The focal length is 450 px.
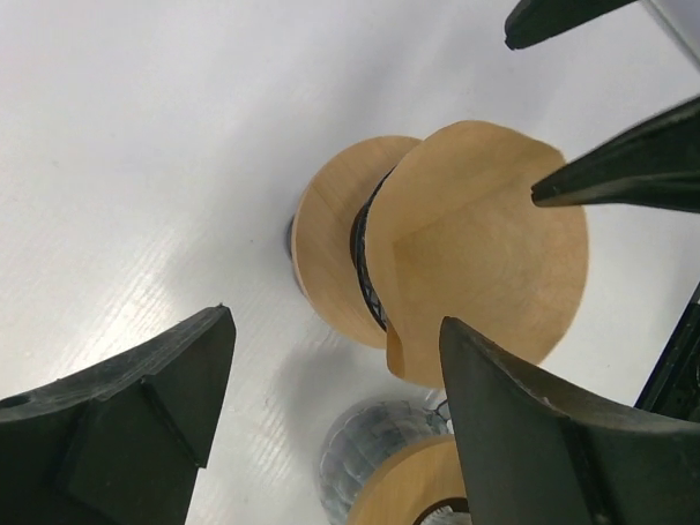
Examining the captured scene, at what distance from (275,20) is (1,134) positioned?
19.3 centimetres

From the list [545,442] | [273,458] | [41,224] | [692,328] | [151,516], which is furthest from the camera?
[692,328]

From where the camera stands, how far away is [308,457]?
33.2 centimetres

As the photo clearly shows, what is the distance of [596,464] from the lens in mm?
52

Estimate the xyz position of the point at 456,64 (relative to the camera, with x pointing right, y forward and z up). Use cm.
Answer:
(8.7, 36.8, 16.1)

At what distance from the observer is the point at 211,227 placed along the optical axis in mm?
312

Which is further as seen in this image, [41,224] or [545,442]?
[41,224]

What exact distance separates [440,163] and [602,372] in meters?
0.333

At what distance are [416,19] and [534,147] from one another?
230 mm

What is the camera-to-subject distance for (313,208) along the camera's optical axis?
0.782ft

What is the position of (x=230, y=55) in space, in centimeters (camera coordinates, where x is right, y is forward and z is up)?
(-8.3, 31.6, 14.4)

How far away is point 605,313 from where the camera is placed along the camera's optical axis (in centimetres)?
41.6

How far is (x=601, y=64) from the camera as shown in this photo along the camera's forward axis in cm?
41.3

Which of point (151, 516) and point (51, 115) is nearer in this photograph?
point (151, 516)

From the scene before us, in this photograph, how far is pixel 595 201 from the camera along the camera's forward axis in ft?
0.503

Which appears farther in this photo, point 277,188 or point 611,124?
point 611,124

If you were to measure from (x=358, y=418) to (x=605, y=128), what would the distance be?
13.43 inches

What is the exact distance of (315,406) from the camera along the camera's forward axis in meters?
0.333

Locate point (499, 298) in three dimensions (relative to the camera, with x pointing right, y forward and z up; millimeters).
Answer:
(72, 217, -17)

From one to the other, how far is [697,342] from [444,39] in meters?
0.382

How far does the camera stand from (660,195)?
0.144 meters

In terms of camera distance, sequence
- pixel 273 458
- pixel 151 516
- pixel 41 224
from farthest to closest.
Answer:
pixel 273 458, pixel 41 224, pixel 151 516

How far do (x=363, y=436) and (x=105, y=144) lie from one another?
259 mm
